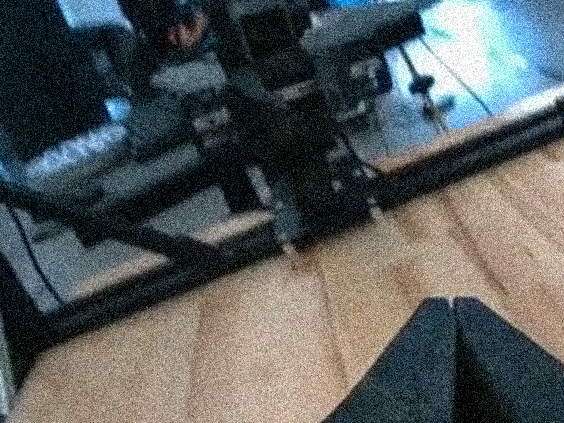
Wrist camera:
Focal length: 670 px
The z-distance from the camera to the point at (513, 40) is 4.71 meters.
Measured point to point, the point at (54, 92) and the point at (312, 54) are 4.50 meters apart.
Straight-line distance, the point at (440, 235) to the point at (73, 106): 4.48 meters.
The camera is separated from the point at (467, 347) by 0.08 meters.
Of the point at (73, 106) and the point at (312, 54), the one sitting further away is the point at (73, 106).
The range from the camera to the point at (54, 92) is 4.76 meters.
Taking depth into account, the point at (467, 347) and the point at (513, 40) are 5.08 meters apart.
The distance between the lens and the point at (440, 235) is 0.66 meters.
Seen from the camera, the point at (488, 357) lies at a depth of 0.08 meters.
